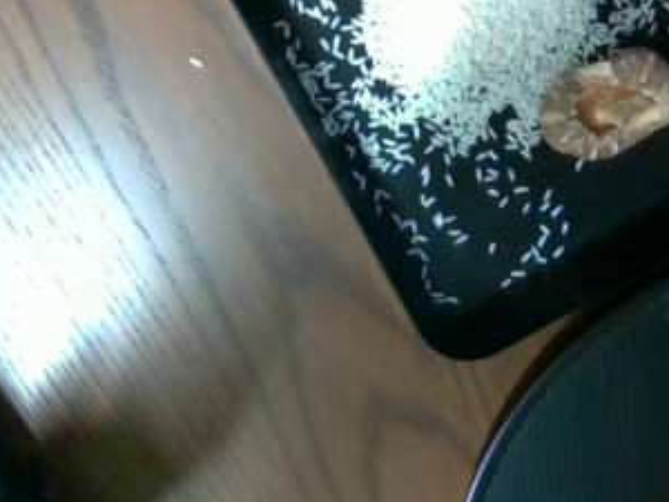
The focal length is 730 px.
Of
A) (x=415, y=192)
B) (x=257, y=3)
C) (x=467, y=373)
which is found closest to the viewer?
(x=257, y=3)

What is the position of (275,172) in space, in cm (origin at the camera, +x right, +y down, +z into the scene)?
(-2.8, -3.7, 34.0)

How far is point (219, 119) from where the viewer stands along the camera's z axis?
332mm

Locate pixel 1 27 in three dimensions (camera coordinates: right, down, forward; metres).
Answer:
(-0.148, -0.099, 0.317)

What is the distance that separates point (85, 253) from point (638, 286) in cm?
26.9

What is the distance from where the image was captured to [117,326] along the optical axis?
1.148 feet

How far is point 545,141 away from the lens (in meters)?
0.342

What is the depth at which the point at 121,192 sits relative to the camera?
0.336 metres

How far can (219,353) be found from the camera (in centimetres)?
35.6

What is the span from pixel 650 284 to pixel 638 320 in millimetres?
19

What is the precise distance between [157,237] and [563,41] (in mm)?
209

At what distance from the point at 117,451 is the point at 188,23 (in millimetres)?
212

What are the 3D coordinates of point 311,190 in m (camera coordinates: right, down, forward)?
(-0.011, -0.028, 0.343)

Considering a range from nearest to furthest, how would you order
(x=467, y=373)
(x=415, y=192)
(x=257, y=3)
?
(x=257, y=3) < (x=415, y=192) < (x=467, y=373)

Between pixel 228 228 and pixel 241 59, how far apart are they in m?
0.078

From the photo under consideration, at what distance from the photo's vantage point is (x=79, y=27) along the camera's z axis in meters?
0.319

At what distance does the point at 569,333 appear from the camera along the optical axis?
368 mm

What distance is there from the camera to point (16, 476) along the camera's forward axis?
0.347m

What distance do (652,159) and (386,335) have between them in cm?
15.2

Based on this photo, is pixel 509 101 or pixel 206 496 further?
pixel 206 496

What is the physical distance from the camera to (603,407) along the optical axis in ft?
1.226

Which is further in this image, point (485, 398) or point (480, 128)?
point (485, 398)

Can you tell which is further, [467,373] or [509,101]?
[467,373]
